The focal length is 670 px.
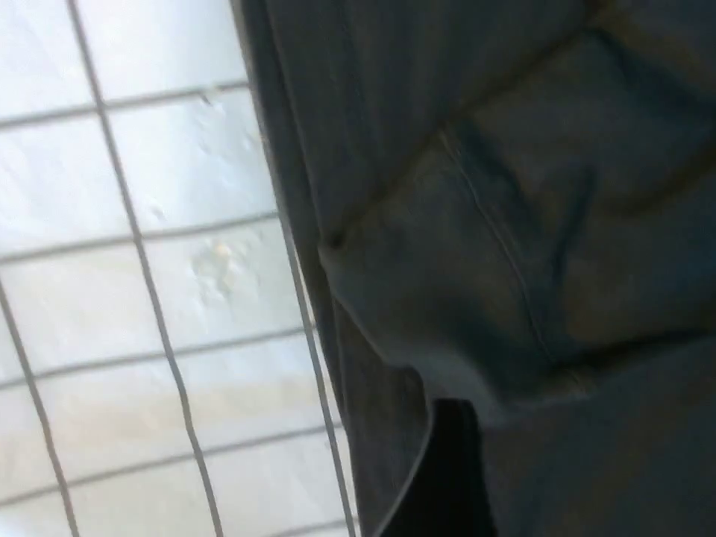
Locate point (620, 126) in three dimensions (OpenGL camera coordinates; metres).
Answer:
(0.084, 0.045, -0.214)

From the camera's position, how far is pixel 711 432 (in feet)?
0.82

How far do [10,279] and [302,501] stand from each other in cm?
12.7

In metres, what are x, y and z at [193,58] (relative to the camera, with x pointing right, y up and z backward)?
(-0.049, 0.063, -0.204)

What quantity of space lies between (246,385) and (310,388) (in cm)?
2.2

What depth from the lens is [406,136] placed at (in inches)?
8.39

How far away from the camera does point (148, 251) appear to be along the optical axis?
22.1 centimetres

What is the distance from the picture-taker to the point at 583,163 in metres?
0.22

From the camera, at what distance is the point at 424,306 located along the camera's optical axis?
0.23 meters

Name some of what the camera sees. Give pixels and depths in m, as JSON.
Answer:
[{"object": "tablecloth", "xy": [87, 262], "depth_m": 0.221}, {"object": "shirt", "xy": [556, 246], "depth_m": 0.225}]

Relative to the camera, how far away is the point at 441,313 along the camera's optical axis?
22.8 cm

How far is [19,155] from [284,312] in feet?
0.31

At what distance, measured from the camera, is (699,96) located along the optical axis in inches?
8.35

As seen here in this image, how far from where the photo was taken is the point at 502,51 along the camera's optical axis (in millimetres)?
207

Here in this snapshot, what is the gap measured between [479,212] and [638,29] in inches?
2.84
